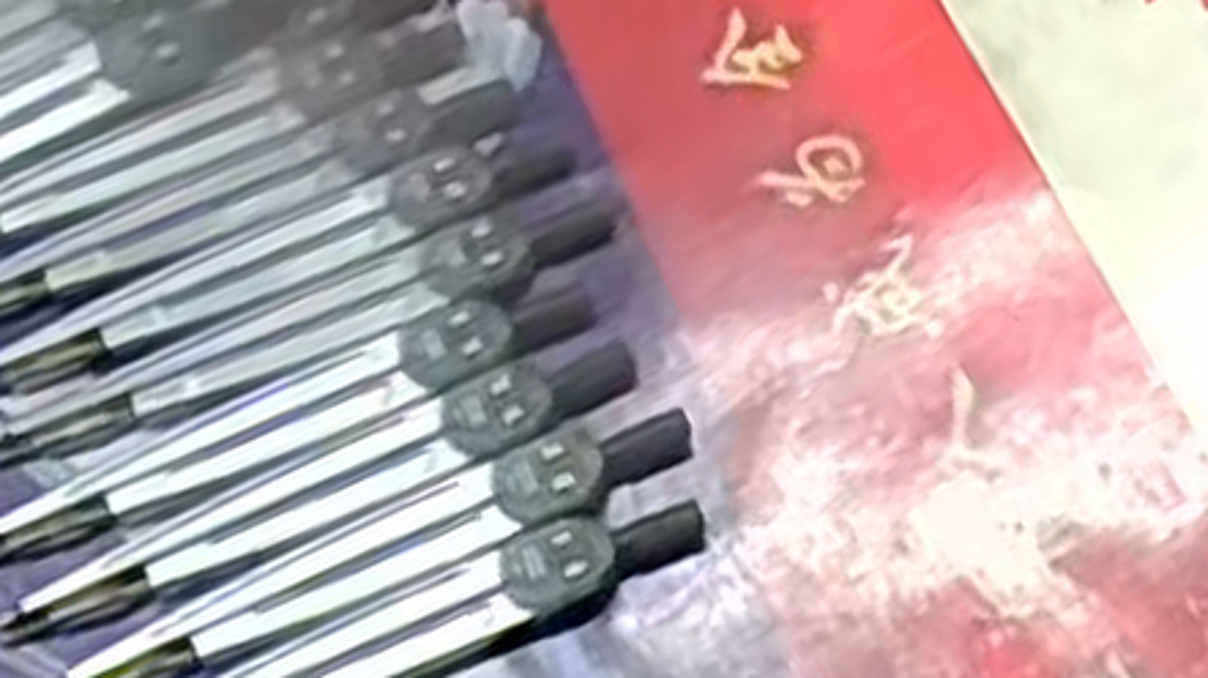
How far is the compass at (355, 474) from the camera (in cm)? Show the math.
Edge pixels: (13, 631), (630, 349)
Actual span ≈ 11.4 cm
Span in the image = √((630 - 13)² + (631 - 349)²) = 678 px
Focal length ≈ 2010 px
Depth = focal length · actual span / span in the image = 2010 · 11.4 / 678 = 33.8 cm
